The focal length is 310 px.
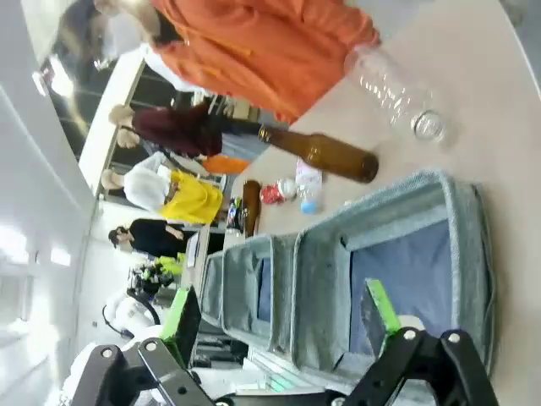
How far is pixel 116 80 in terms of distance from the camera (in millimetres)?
5309

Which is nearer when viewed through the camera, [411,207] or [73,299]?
[411,207]

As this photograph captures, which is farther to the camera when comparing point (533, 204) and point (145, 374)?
point (533, 204)

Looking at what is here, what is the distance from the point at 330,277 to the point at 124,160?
5.778 meters

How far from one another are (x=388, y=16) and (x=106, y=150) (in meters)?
5.250

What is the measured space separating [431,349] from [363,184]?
1.384 ft

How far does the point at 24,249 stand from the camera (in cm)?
242.5

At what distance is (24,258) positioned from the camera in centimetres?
245.9

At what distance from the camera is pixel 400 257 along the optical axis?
0.373m

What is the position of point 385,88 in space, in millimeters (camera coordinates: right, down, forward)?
(196, -206, 470)

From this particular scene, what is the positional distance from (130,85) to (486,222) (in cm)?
651.6

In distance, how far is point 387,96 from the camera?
463 millimetres

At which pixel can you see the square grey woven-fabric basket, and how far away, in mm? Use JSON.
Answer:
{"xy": [469, 253], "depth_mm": 225}

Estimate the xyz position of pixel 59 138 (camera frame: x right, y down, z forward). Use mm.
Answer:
(-2548, -851, 2993)

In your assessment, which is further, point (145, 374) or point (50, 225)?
point (50, 225)

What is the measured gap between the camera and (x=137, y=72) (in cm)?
549.9

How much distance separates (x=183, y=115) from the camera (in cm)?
202.5

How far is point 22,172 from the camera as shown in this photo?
2.225 metres
